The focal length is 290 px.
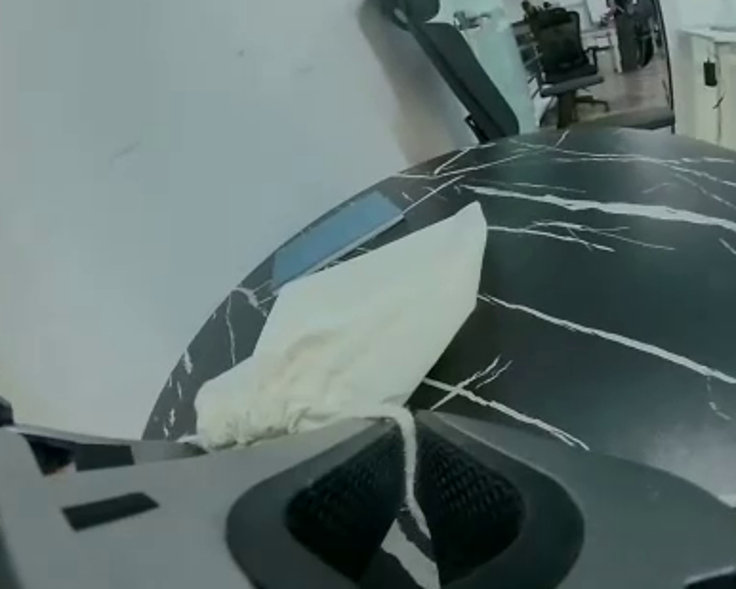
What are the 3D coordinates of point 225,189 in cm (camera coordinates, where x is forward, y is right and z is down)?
(48.3, -26.0, -18.4)

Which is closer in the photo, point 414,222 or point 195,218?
point 414,222

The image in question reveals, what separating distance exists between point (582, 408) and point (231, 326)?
0.420m

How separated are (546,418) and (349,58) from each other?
2.782 ft

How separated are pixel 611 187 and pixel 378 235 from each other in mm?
282

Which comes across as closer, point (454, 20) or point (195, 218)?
point (195, 218)

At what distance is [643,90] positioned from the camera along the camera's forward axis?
1744 millimetres

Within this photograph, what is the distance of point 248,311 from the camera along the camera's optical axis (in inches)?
16.30

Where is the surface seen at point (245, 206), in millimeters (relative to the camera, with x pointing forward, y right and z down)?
(511, -232, -159)

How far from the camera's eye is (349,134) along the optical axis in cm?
65.2

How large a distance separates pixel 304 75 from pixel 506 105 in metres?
0.701

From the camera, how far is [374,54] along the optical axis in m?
0.665

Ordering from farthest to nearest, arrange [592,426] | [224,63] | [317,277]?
[224,63] → [317,277] → [592,426]

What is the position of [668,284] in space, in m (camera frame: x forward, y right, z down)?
(0.130, 0.196, -0.002)

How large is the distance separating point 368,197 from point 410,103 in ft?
1.761

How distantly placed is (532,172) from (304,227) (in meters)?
0.424

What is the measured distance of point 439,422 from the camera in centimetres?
9.5

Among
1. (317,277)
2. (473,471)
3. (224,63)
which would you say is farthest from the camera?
(224,63)

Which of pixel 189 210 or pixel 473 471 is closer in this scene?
pixel 473 471

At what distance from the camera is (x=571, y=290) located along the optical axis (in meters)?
0.174

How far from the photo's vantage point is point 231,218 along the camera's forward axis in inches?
19.56

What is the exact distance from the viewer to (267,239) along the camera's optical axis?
55.0 centimetres

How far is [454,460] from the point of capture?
0.081m
